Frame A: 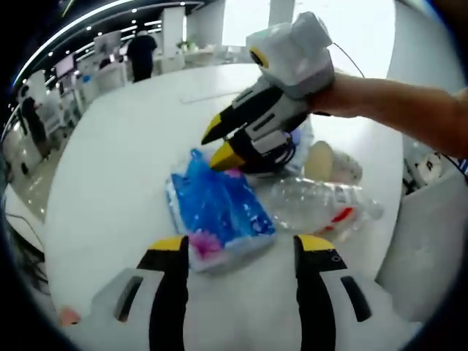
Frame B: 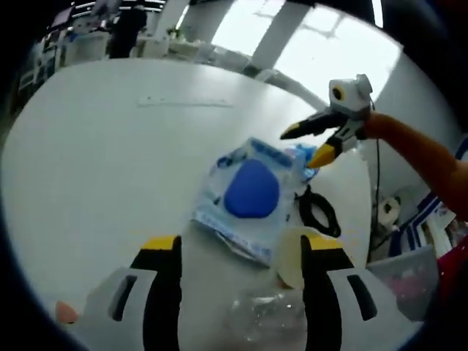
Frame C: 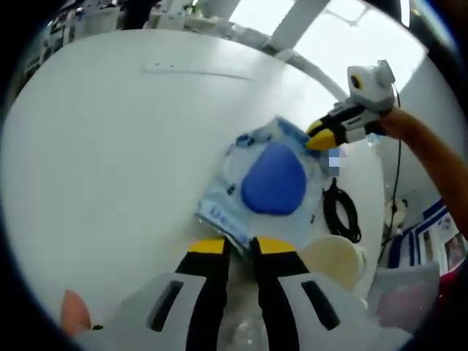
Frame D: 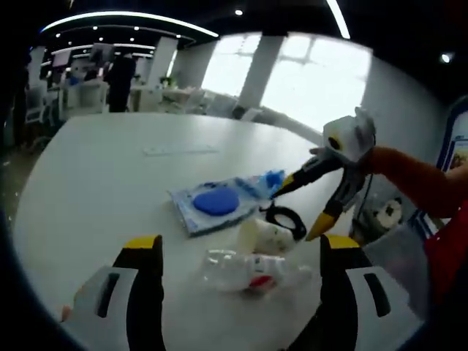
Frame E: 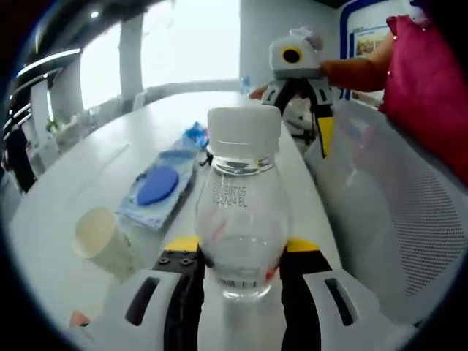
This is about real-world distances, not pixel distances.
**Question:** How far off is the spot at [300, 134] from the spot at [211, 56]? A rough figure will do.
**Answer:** From the spot at [211, 56] to the spot at [300, 134] it is 180 centimetres.

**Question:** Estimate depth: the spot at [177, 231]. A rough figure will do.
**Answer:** The spot at [177, 231] has a depth from the camera of 20 centimetres.

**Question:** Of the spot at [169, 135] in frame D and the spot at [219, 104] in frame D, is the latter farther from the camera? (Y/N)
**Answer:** Y

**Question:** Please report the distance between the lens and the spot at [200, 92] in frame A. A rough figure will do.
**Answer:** The z-distance from the camera to the spot at [200, 92] in frame A is 47 centimetres.

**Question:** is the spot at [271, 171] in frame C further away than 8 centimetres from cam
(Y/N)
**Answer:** Y

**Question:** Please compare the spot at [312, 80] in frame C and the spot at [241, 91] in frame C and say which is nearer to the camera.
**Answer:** Between the spot at [312, 80] in frame C and the spot at [241, 91] in frame C, the one more in the foreground is the spot at [241, 91] in frame C.

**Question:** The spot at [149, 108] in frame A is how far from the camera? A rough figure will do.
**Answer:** The spot at [149, 108] in frame A appears at a camera distance of 38 centimetres.

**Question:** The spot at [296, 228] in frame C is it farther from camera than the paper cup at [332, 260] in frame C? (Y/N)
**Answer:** Y

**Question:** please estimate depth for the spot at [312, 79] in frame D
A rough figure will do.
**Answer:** Relative to the camera, the spot at [312, 79] in frame D sits at a depth of 211 centimetres.

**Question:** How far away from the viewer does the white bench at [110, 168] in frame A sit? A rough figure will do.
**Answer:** From where the picture was taken, the white bench at [110, 168] in frame A is about 22 centimetres away.

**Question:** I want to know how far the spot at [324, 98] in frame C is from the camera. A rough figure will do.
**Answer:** The range from the camera to the spot at [324, 98] in frame C is 84 centimetres.

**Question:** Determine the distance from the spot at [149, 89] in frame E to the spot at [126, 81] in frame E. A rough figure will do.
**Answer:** The 3D distance between the spot at [149, 89] in frame E and the spot at [126, 81] in frame E comes to 63 centimetres.

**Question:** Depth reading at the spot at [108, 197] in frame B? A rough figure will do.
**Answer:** Relative to the camera, the spot at [108, 197] in frame B sits at a depth of 13 centimetres.

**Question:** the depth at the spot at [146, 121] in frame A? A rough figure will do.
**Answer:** The range from the camera to the spot at [146, 121] in frame A is 33 centimetres.

